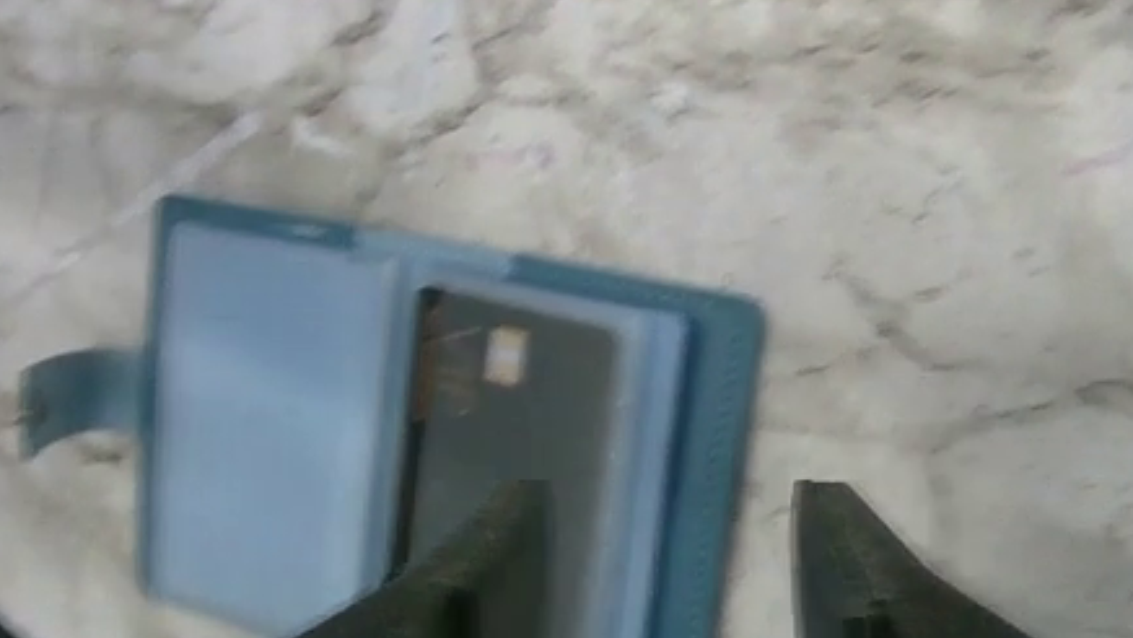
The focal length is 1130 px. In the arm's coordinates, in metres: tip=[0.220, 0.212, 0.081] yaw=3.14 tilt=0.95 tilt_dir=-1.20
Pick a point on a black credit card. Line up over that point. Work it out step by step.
Black credit card: at (514, 369)
Spot straight below the gripper: (855, 453)
Gap right in the image ≈ -0.069 m
Gap up in the image ≈ 0.016 m
Image right, in the arm's axes = (cos(yaw), sin(yaw)) = (cos(3.14), sin(3.14)) = (-1.000, 0.002)
Image up, in the arm's axes = (-sin(yaw), cos(yaw)) = (-0.002, -1.000)
Move = gap right × image right + gap up × image up = -0.069 × (-1.000, 0.002) + 0.016 × (-0.002, -1.000) = (0.069, -0.016) m
Target = tip + move = (0.220, 0.212) + (0.069, -0.016) = (0.289, 0.196) m
Length of the move = √(0.069² + (-0.016)²) = 0.071 m
Lined up already (within 0.02 m)? 0.071 ≥ 0.02, so no
